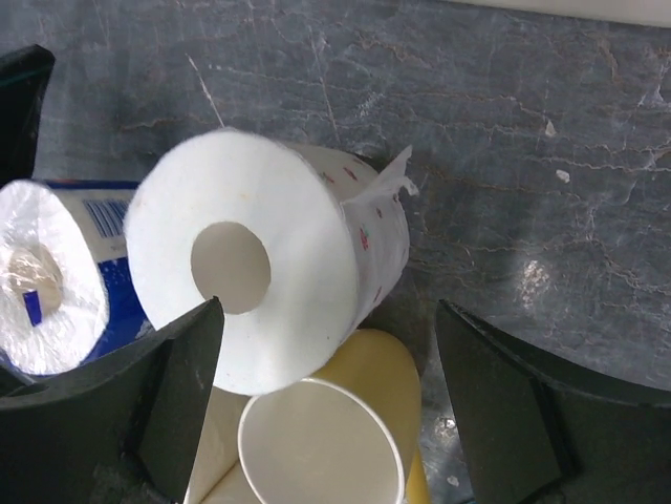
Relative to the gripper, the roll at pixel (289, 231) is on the left.
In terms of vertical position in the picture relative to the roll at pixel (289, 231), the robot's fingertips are further down.
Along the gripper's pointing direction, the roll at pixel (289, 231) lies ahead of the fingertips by 2.5 centimeters.
